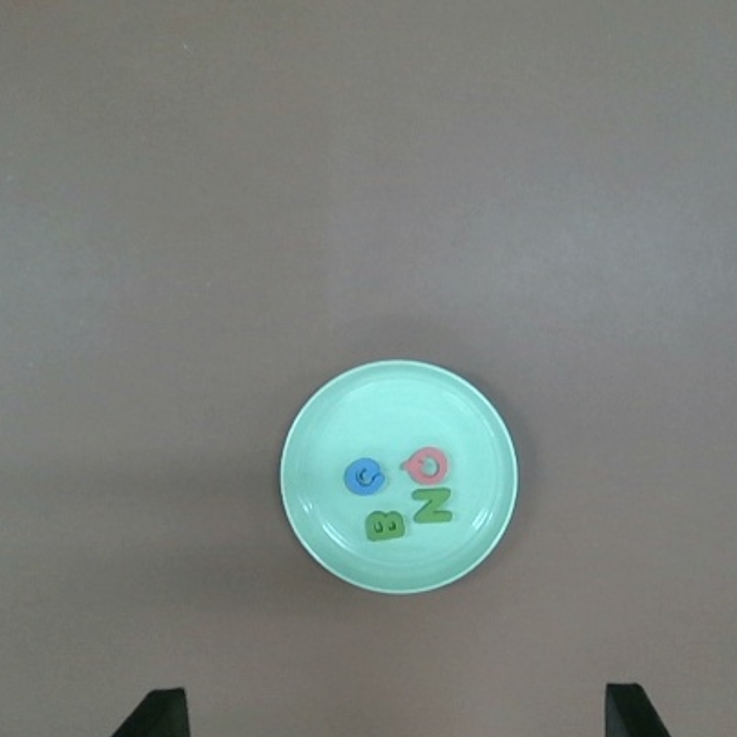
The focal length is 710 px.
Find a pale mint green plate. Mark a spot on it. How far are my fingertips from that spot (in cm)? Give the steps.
Where the fingertips would meet: at (397, 697), depth: about 16.4 cm
Pale mint green plate: at (389, 537), depth: about 61.5 cm
Forward = object depth - fingertip depth = 61.5 - 16.4 = 45.1 cm
Right of the fingertips: about -3.6 cm
Down from the fingertips: about 2.4 cm
Distance = sqrt(forward^2 + right^2 + down^2) = sqrt(45.1^2 + (-3.6)^2 + 2.4^2) = 45.3 cm
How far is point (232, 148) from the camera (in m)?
0.582
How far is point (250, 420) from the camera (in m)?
0.611
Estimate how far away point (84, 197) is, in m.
0.589
